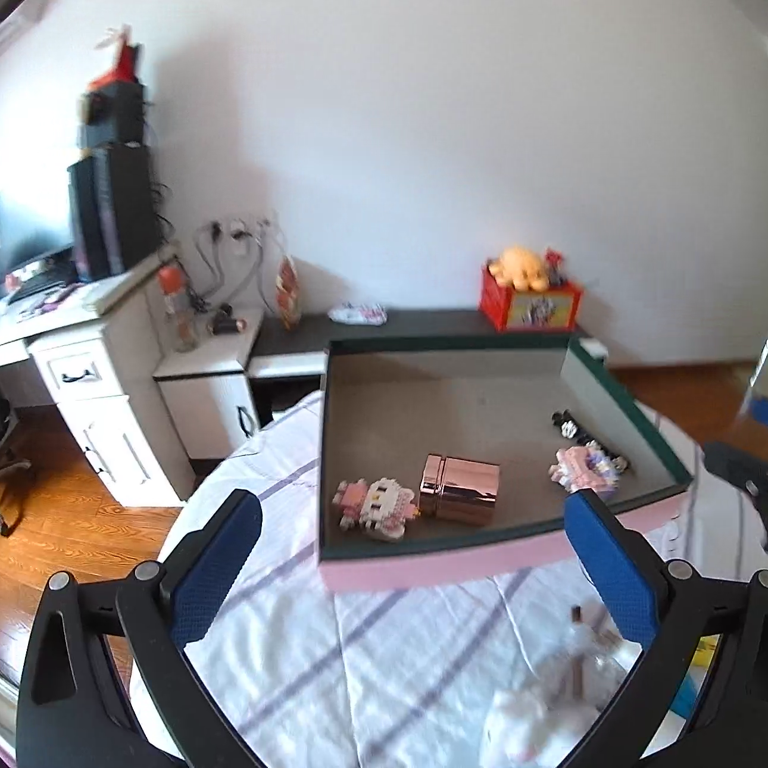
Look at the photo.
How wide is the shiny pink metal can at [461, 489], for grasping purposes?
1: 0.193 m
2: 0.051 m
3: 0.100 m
2
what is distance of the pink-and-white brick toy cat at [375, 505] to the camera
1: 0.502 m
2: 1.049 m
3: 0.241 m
3
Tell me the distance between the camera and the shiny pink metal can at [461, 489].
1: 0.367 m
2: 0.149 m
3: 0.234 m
3
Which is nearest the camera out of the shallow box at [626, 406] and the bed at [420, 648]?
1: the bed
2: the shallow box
1
